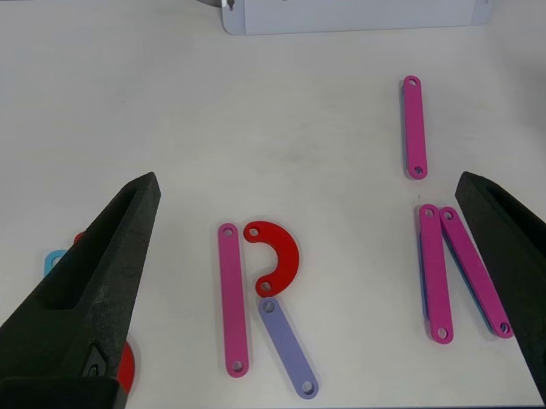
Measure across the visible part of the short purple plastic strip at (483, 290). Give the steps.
Real size: about 13.0 cm
Edges: (444, 207), (506, 338)
Size in pixels = sqrt((506 - 444)^2 + (338 - 207)^2) = 145 px
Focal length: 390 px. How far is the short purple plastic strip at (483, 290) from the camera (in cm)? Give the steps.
Distance from the camera = focal length * real size / size in pixels = 390 * 13.0 / 145 = 35.0 cm
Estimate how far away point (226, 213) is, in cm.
36.4
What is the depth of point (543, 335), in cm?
8.6
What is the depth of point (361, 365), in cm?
32.7
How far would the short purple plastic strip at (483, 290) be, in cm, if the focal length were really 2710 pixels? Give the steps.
Distance from the camera = focal length * real size / size in pixels = 2710 * 13.0 / 145 = 243.0 cm
